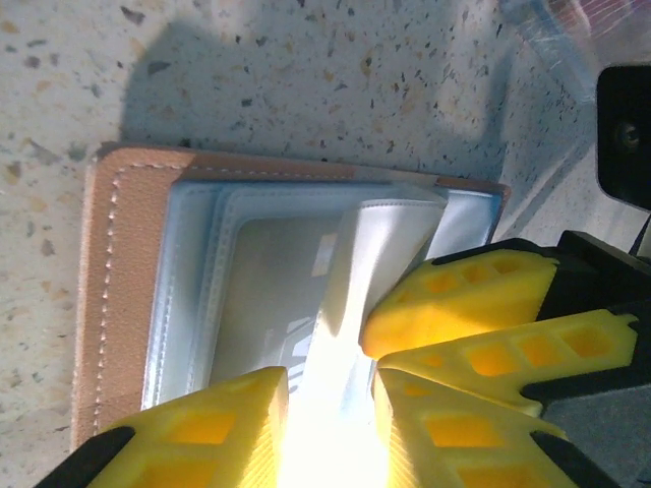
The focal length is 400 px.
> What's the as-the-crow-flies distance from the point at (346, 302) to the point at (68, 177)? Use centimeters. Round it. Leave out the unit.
7
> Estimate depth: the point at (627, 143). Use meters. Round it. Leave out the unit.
0.12
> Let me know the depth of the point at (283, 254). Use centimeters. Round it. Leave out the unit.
9
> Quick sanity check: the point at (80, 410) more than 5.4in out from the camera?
no
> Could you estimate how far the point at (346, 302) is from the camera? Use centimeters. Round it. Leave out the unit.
11
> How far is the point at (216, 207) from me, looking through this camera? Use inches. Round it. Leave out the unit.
3
